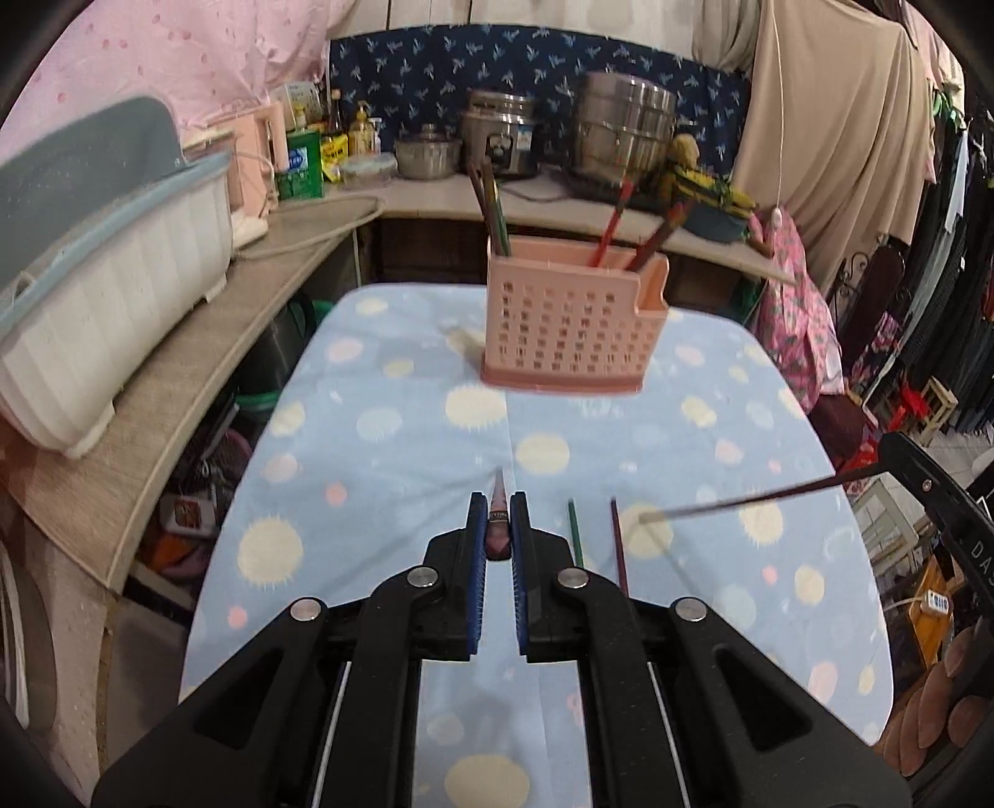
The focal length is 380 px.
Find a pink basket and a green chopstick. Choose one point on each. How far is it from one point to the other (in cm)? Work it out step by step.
Pink basket: pixel (567, 326), depth ≈ 35.4 cm
Green chopstick: pixel (574, 528), depth ≈ 29.7 cm
Gap across the image ≈ 17.5 cm
Depth gap = 35.4 - 29.7 = 5.7 cm
Total distance = sqrt(gap across the image^2 + depth gap^2) = sqrt(17.5^2 + 5.7^2) = 18.4 cm
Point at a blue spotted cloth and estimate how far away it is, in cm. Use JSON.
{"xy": [433, 82], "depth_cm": 91.8}
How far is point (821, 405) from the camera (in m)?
0.870
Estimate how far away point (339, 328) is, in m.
0.464
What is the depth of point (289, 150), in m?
0.603
